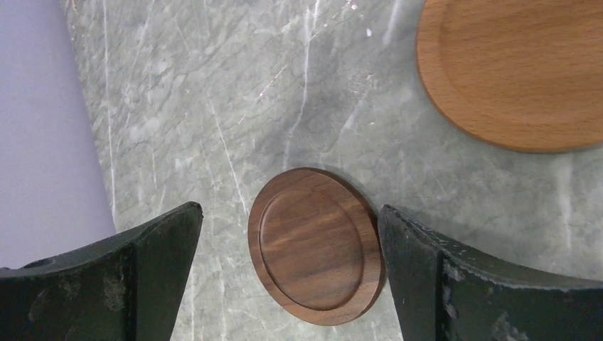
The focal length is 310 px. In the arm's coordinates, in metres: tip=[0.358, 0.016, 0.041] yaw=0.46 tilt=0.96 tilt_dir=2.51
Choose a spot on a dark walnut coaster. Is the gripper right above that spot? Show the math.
Dark walnut coaster: at (313, 245)
Where the gripper would land: (310, 202)
Error right in the image ~ 0.003 m
Error up in the image ~ -0.024 m
Image right, in the arm's axes = (cos(yaw), sin(yaw)) = (cos(0.46), sin(0.46)) = (0.896, 0.444)
Image up, in the arm's axes = (-sin(yaw), cos(yaw)) = (-0.444, 0.896)
Move = error right * image right + error up * image up = 0.003 * (0.896, 0.444) + (-0.024) * (-0.444, 0.896) = (0.013, -0.020) m
New position = tip + move = (0.358, 0.016) + (0.013, -0.020) = (0.371, -0.004) m
Length of the move = sqrt(0.013**2 + (-0.020)**2) = 0.024 m
Lined up (within 0.02 m)? 0.024 >= 0.02, so no
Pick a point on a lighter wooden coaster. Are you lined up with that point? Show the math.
Lighter wooden coaster: at (515, 67)
Where the gripper would land: (310, 202)
Error right in the image ~ 0.090 m
Error up in the image ~ 0.059 m
Image right, in the arm's axes = (cos(yaw), sin(yaw)) = (cos(0.46), sin(0.46)) = (0.896, 0.444)
Image up, in the arm's axes = (-sin(yaw), cos(yaw)) = (-0.444, 0.896)
Move = error right * image right + error up * image up = 0.090 * (0.896, 0.444) + 0.059 * (-0.444, 0.896) = (0.054, 0.093) m
New position = tip + move = (0.358, 0.016) + (0.054, 0.093) = (0.412, 0.109) m
Length of the move = sqrt(0.054**2 + 0.093**2) = 0.108 m
Lined up (within 0.02 m)? 0.108 >= 0.02, so no
